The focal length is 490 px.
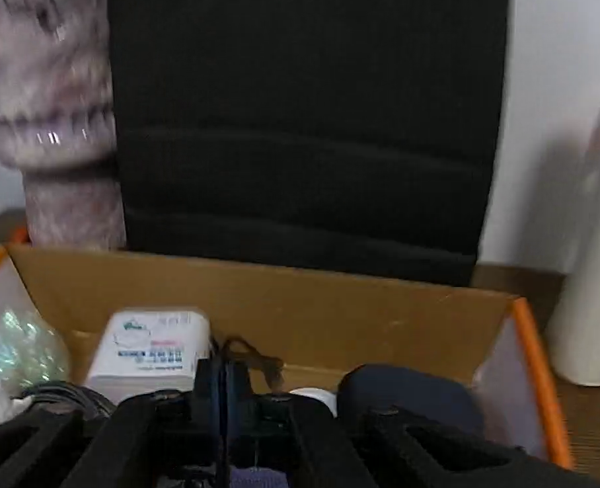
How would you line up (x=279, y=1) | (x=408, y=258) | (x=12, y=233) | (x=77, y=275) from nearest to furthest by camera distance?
(x=279, y=1)
(x=77, y=275)
(x=408, y=258)
(x=12, y=233)

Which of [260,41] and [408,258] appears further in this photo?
[408,258]

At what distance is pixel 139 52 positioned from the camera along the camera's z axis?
0.941 feet

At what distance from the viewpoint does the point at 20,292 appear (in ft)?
0.97

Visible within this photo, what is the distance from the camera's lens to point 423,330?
0.27 metres

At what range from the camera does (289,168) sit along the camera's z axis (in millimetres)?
307

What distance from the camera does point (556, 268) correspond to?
40.7 centimetres

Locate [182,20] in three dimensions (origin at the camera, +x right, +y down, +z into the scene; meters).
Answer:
(-0.068, -0.138, 0.273)

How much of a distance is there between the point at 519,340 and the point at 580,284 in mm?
80

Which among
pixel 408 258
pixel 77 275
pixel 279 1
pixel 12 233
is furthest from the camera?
pixel 12 233

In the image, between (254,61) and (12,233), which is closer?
(254,61)

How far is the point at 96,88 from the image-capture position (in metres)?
0.33

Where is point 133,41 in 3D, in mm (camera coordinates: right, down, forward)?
(-103, -131, 283)

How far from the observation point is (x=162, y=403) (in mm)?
94

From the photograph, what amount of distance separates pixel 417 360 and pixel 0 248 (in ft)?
0.90

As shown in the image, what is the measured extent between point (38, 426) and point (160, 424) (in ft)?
0.08

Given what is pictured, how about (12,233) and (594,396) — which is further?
(12,233)

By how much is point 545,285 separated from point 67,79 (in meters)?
0.42

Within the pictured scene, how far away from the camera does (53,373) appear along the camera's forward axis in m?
0.23

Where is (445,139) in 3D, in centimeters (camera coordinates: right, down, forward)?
(8.4, -5.9, 26.9)

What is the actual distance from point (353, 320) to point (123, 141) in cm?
19.5

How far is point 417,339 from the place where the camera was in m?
0.27

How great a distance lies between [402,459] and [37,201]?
1.253 ft
